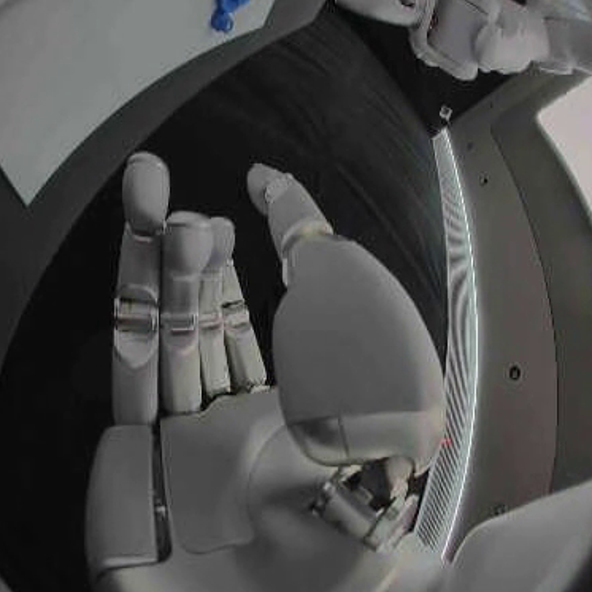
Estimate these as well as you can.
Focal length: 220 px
Quick sanity check: the point at (169, 51) more than 320 millimeters out from the camera? Answer yes or no.
No.
Of the point at (189, 35) and the point at (137, 135), which one is farther from the camera?
The point at (137, 135).
What's the camera's distance to the point at (192, 49), in millimetres?
Around 156 millimeters.
depth from camera for the point at (94, 102)
Use millimetres.
Around 89 millimeters.
does the camera sit more than 60 millimeters from the point at (178, 46)
Answer yes or no.
Yes.
If you stretched a string from the point at (169, 51) straight to the point at (137, 135), how long would it be, in millimetres?
Around 100 millimeters.
